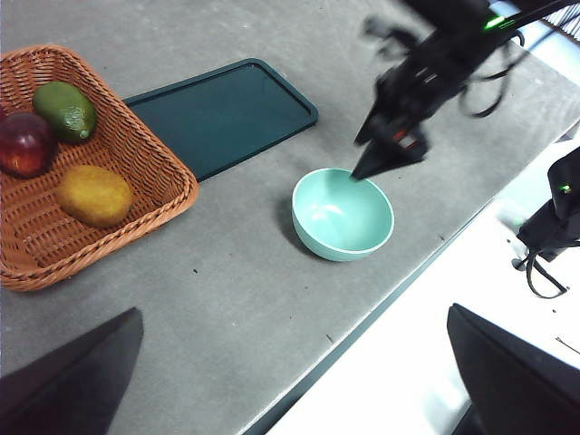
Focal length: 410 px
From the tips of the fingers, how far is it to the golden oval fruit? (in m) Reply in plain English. The gap from the gripper tips to the golden oval fruit is around 0.346 m.
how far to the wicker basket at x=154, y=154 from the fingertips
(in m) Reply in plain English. From the fingertips, the distance to the wicker basket comes to 0.369 m.
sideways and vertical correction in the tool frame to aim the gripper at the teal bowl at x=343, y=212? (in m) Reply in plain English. The in-plane displacement from the gripper axis to the teal bowl at x=343, y=212 amounts to 0.059 m to the right and 0.108 m down.
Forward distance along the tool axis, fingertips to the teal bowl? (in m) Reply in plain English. The fingertips would draw even with the teal bowl after a forward move of 0.395 m.
